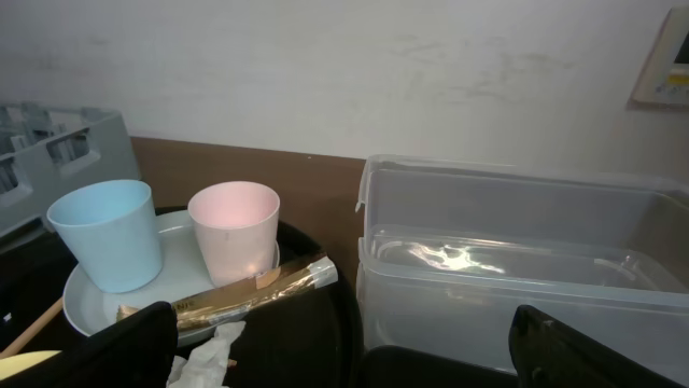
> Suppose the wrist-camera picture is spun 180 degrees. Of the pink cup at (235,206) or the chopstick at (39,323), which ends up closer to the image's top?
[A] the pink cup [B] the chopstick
B
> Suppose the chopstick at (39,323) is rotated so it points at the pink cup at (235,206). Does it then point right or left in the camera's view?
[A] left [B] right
B
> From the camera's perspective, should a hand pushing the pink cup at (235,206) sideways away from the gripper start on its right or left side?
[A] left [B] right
B
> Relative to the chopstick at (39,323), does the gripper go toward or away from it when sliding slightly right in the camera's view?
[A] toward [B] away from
B
